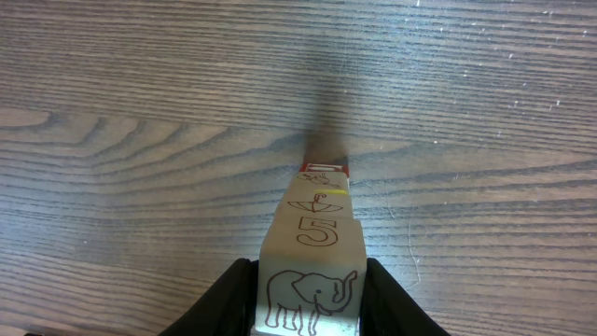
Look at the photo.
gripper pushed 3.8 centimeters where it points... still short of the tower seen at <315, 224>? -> no
